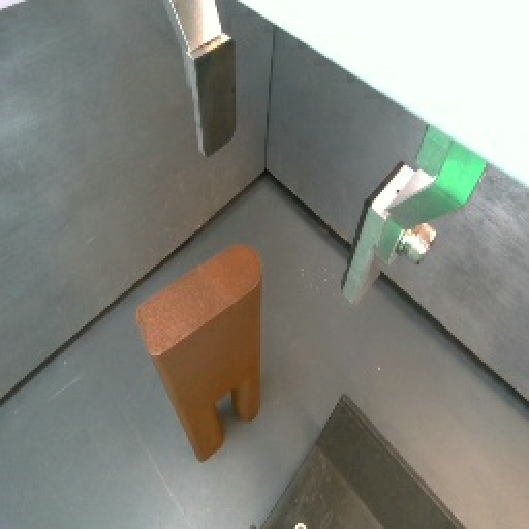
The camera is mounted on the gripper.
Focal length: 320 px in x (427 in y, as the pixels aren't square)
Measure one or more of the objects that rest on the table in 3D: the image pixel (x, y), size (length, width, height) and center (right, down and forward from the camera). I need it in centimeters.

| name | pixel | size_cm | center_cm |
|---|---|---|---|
| brown wooden block | [201, 333] | [6.2, 2.6, 14.8] | [-3.1, 5.8, 21.7] |

